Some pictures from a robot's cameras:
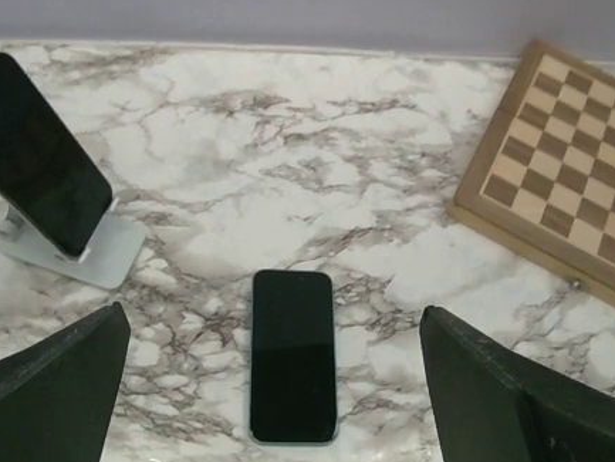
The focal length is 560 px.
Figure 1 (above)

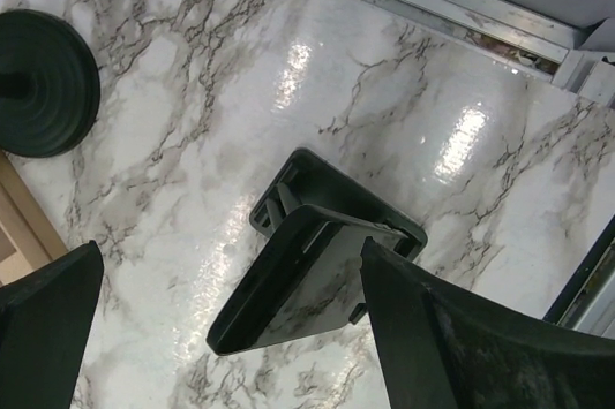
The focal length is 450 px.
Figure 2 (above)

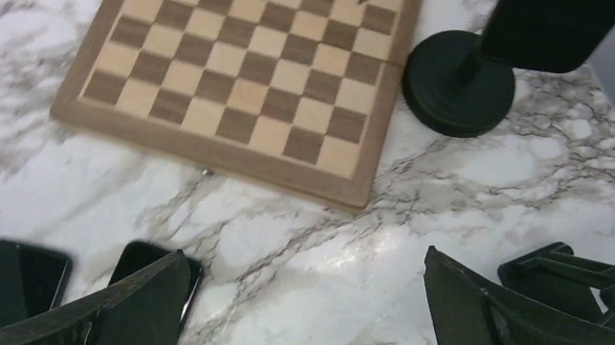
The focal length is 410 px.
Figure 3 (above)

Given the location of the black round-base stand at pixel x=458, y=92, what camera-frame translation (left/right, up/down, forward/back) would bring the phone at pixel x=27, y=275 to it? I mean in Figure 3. 37.3 cm right, 16.6 cm up, 5.5 cm forward
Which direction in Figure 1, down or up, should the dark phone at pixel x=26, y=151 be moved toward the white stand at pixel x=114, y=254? down
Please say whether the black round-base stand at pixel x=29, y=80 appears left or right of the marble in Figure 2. left
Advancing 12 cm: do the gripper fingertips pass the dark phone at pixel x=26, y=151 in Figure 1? no
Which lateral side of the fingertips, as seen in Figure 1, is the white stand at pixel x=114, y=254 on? left
